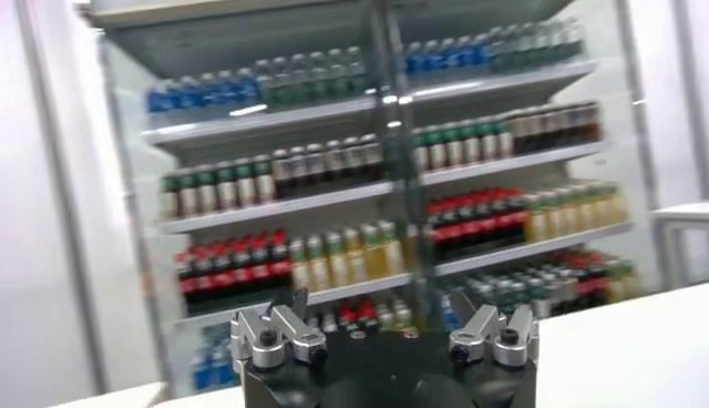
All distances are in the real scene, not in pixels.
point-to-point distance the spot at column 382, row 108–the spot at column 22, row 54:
1.9 m.
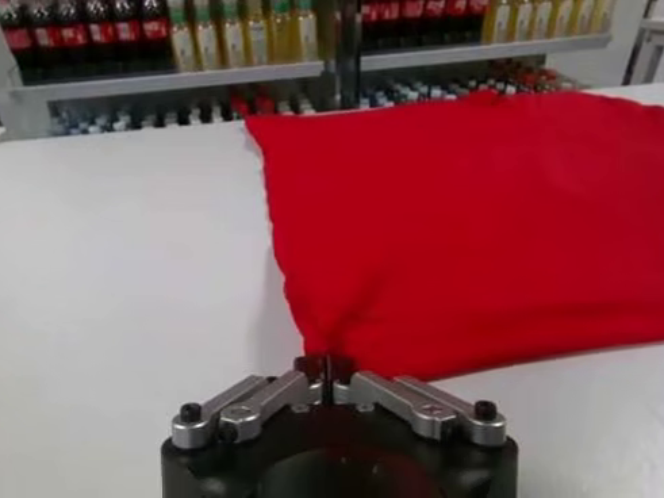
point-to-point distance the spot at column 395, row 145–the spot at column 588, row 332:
0.3 m.
